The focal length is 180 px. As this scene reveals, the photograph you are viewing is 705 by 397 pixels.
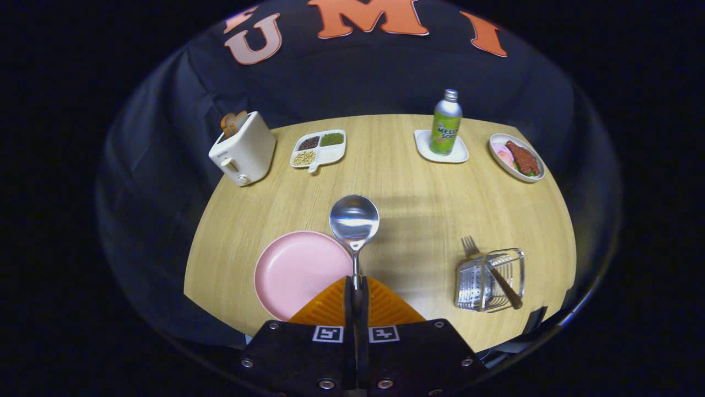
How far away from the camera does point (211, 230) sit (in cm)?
40.3

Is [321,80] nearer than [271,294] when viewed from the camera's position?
No

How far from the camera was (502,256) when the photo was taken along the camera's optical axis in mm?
203

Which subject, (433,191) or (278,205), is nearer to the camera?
(433,191)

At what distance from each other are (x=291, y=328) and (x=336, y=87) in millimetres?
738

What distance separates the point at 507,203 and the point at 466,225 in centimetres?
13.9

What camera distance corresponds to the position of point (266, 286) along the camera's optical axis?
0.949 ft

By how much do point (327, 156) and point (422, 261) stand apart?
374mm

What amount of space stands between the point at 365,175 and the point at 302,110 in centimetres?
52.9

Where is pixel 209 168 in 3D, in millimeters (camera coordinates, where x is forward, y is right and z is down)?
(706, -797, -230)

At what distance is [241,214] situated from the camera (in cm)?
41.7

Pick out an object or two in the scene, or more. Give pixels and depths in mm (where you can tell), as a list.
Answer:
- clear wire cutlery holder [489, 280]
- polished steel spoon [354, 221]: 145 mm
- round wooden bench [407, 181]: 389 mm
- empty round pink plate [297, 273]: 306 mm

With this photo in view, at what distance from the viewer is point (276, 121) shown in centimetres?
73.9

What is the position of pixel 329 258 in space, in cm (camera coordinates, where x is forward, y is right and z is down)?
(31.4, -5.2, 10.9)

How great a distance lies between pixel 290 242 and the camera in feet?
1.09

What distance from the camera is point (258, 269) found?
0.970ft

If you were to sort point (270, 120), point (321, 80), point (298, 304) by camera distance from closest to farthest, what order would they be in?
point (298, 304)
point (321, 80)
point (270, 120)

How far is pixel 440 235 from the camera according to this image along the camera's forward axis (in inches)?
12.10
